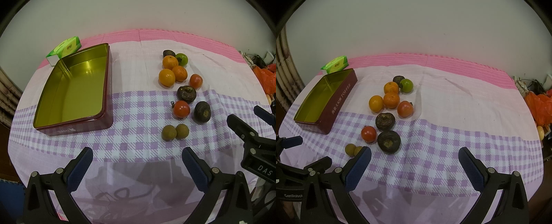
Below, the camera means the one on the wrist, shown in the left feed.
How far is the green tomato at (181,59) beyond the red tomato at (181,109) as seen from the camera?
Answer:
61 millimetres.
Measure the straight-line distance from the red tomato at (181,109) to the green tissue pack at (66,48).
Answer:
438 millimetres.
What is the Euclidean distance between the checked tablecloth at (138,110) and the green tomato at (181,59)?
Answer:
182 millimetres.
